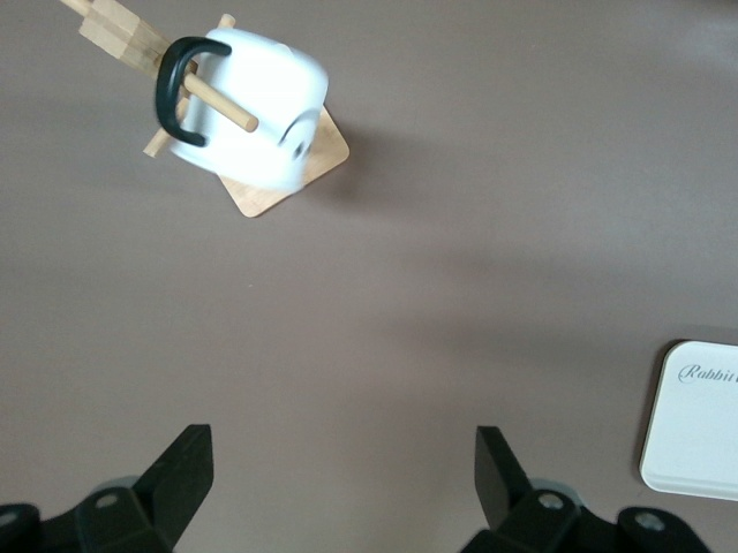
(1) What is the distance between the camera and the cup? Measure in cm.
Solution: 28.1
(2) Would a ruler show the cup as wider than 6 centimetres? Yes or no?
Solution: Yes
(3) What depth does the camera see the handle at x=175, y=60 at? Measure in cm.
Solution: 25.6
(4) How far is the handle at x=175, y=60 from the cup at x=278, y=83? Measure in cm.
Solution: 6.0
